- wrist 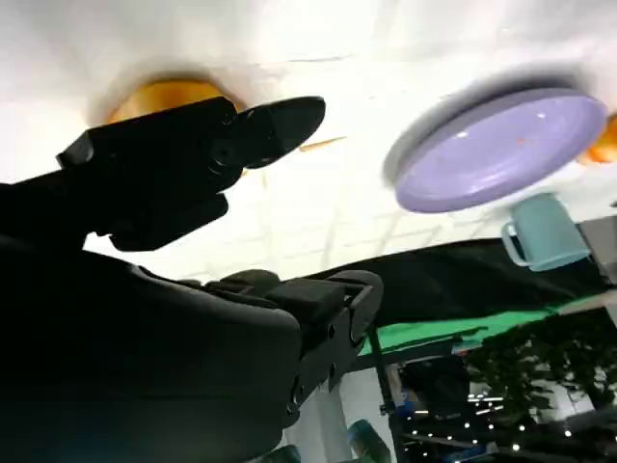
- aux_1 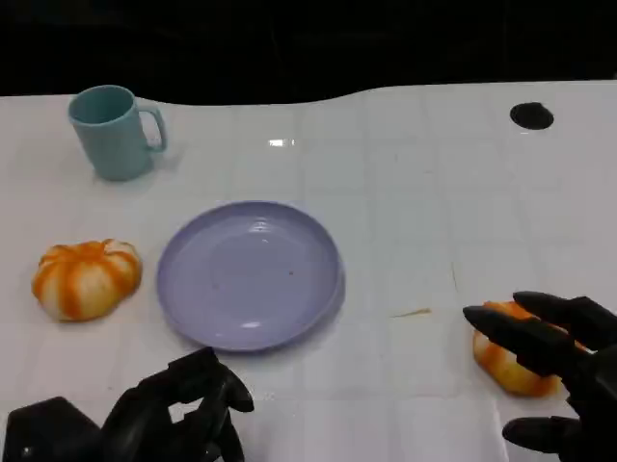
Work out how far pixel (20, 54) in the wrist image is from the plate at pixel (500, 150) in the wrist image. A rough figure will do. They're about 0.40 metres apart.
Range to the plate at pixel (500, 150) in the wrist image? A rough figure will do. It's about 0.39 metres away.
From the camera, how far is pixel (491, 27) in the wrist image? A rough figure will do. The depth is 0.24 metres.
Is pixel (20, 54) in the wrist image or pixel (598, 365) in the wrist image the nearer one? Pixel (20, 54) in the wrist image, by the look of it.
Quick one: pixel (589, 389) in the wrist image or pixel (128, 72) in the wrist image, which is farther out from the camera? Pixel (589, 389) in the wrist image is further away.
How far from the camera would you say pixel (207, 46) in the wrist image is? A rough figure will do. Roughly 0.21 metres from the viewpoint.
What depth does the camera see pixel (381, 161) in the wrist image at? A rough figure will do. The camera is 0.37 metres from pixel (381, 161) in the wrist image.
